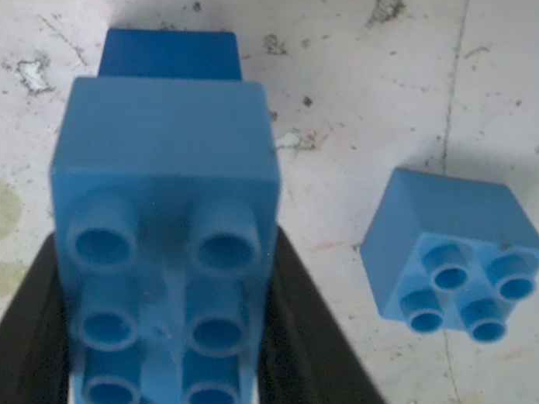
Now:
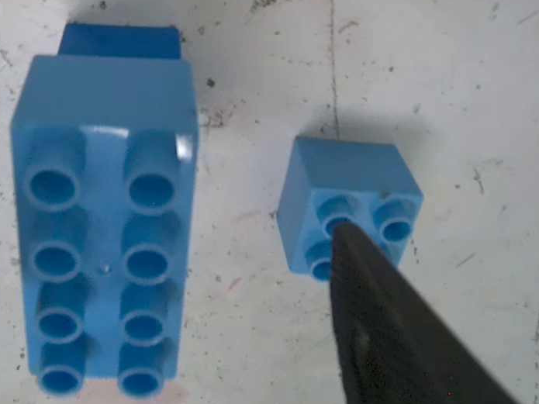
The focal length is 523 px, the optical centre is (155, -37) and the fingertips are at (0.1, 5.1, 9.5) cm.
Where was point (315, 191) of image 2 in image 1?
[424, 236]
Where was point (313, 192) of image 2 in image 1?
[421, 236]
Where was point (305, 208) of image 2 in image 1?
[408, 252]
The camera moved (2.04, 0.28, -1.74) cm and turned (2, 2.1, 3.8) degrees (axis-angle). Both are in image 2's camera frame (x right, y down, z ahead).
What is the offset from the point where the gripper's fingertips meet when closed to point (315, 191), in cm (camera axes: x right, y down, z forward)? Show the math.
In image 1: (424, 236)
Lens distortion: small
With the camera's turn undone = (424, 236) rotated by (-2, -2.1, -3.8) degrees = (423, 236)
Disparity in x = 423 − 315 = 108 px
Pixels from centre = 423 − 155 = 268 px
Depth = (focal length × move right − pixels from centre × move ahead) / disparity = (523 × 2.04 − 268 × (-1.74)) / 108 = (1066.92 − (-466.32)) / 108 = 1533.24 / 108 = 14.2 cm
Right of the camera ≈ 4.4 cm
Down from the camera ≈ 5.8 cm
Offset = (right, down, depth) − fingertips = (4.4, 5.8, 14.2) − (0.1, 5.1, 9.5) = (4.3, 0.7, 4.7) cm
Between the fingers? no
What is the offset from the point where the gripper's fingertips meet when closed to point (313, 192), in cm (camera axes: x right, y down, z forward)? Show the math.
In image 1: (421, 236)
Lens distortion: small
With the camera's turn undone = (421, 236) rotated by (-2, -2.1, -3.8) degrees = (420, 237)
Disparity in x = 420 − 313 = 107 px
Pixels from centre = 420 − 155 = 265 px
Depth = (focal length × move right − pixels from centre × move ahead) / disparity = (523 × 2.04 − 265 × (-1.74)) / 107 = (1066.92 − (-461.1)) / 107 = 1528.02 / 107 = 14.3 cm
Right of the camera ≈ 4.3 cm
Down from the camera ≈ 5.8 cm
Offset = (right, down, depth) − fingertips = (4.3, 5.8, 14.3) − (0.1, 5.1, 9.5) = (4.2, 0.7, 4.8) cm
Between the fingers? no
